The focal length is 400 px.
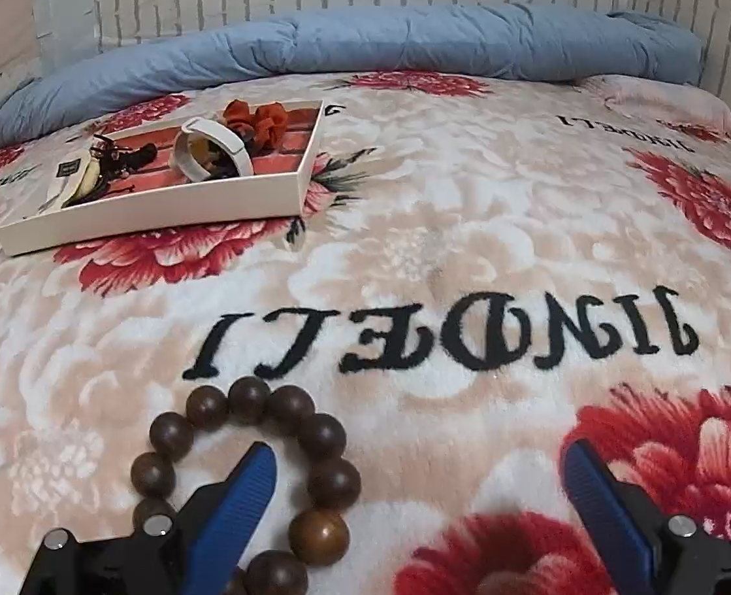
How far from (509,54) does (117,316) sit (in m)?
0.864

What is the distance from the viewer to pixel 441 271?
229mm

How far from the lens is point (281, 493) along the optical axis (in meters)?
0.132

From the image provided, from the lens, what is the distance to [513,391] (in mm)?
159

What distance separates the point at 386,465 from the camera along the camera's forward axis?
0.137 metres

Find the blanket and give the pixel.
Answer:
(482, 267)

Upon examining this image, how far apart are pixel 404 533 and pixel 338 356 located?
0.088 m

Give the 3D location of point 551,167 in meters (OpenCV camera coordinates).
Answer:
(0.179, -0.133, 0.354)

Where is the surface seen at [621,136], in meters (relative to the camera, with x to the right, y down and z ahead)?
(0.372, -0.252, 0.480)

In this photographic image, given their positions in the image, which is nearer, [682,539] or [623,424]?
[682,539]

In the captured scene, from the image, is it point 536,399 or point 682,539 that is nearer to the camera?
point 682,539

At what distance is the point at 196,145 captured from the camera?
1.111ft

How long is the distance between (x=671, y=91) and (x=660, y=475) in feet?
3.090

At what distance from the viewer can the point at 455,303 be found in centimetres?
20.6

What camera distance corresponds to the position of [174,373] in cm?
17.8

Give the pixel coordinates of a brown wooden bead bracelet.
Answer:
(334, 484)

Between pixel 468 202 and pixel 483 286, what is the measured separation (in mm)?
102

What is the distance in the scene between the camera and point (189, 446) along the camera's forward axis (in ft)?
0.466

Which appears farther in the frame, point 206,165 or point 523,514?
point 206,165
